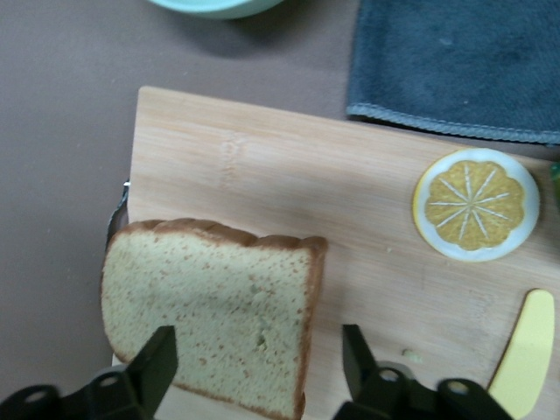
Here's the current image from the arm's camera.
In the image from the wrist camera, what shift lines the gripper up on the bread slice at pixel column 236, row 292?

left: 1.6 cm, then up: 0.7 cm

Are the gripper and the cutting board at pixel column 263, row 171 aligned to within 4 cm?
A. Yes
B. No

B. No

How far to go forward till I'm level with the bread slice?
A. 3.9 cm
B. 0.7 cm
C. 2.2 cm
D. 1.2 cm

A. 3.9 cm

